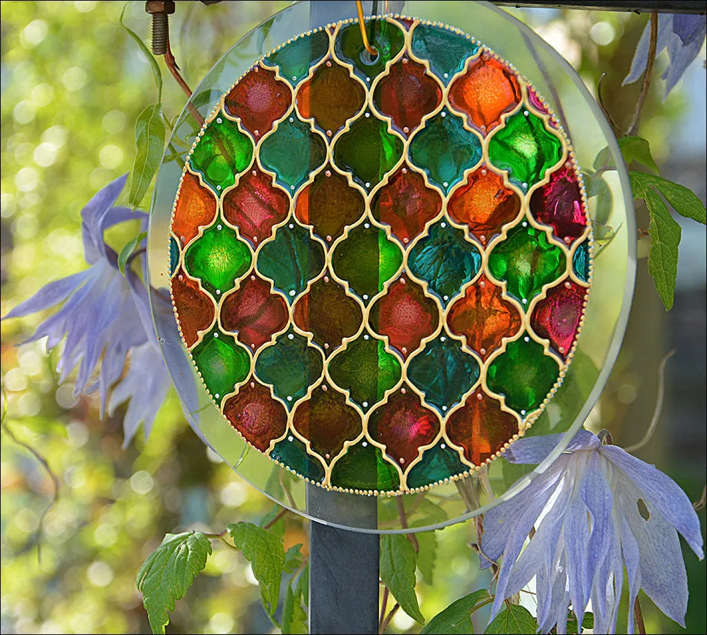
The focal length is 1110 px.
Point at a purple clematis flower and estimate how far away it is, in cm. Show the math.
Position in the image: (591, 534)
Edge pixels: (485, 519), (701, 551)
Span in pixels = sqrt((701 - 485)^2 + (551 - 519)^2) = 218 px
True span ≈ 5.3 cm
Depth = focal length * true span / span in pixels = 1110 * 5.3 / 218 = 27.0 cm
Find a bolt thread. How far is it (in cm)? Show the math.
Position in the image: (159, 33)
Edge pixels: (159, 54), (160, 13)
Span in pixels = sqrt((160 - 159)^2 + (54 - 13)^2) = 41 px
True span ≈ 1.1 cm
Depth = focal length * true span / span in pixels = 1110 * 1.1 / 41 = 29.8 cm
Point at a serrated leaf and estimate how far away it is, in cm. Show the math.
Position in the image: (663, 247)
Edge pixels: (654, 190), (668, 309)
Span in pixels = sqrt((668 - 654)^2 + (309 - 190)^2) = 120 px
True span ≈ 3.1 cm
Depth = focal length * true span / span in pixels = 1110 * 3.1 / 120 = 28.7 cm
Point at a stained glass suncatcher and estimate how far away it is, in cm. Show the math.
Position in the image: (381, 257)
Edge pixels: (378, 493), (388, 16)
Span in pixels = sqrt((388 - 378)^2 + (493 - 16)^2) = 477 px
True span ≈ 10.9 cm
Depth = focal length * true span / span in pixels = 1110 * 10.9 / 477 = 25.4 cm
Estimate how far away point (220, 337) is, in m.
0.27
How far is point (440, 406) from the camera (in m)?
0.25
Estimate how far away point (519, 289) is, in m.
0.24
